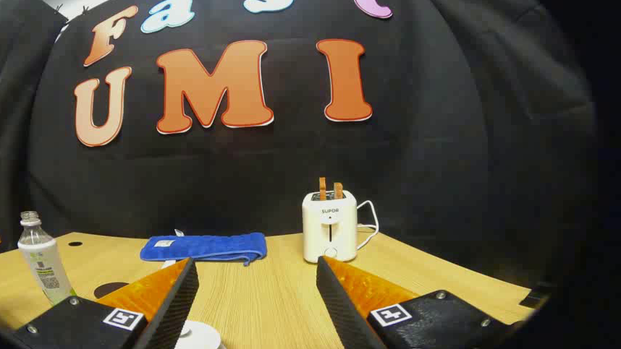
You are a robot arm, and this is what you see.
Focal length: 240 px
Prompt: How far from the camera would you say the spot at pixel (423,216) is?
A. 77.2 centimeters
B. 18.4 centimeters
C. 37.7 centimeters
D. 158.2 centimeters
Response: A

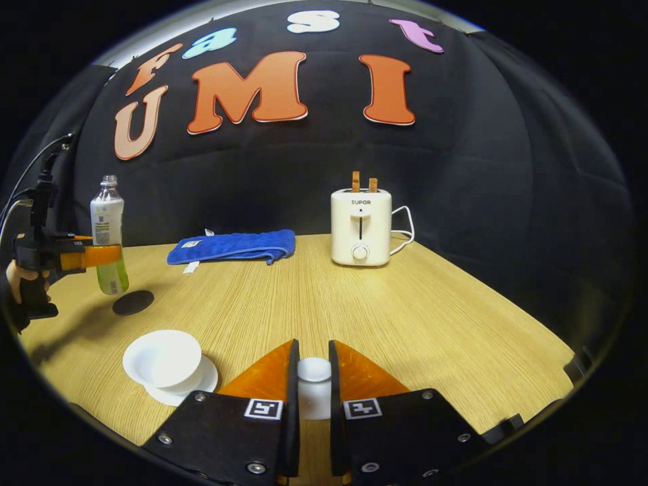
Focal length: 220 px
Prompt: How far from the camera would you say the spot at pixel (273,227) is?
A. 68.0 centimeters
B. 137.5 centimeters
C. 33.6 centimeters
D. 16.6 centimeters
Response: A

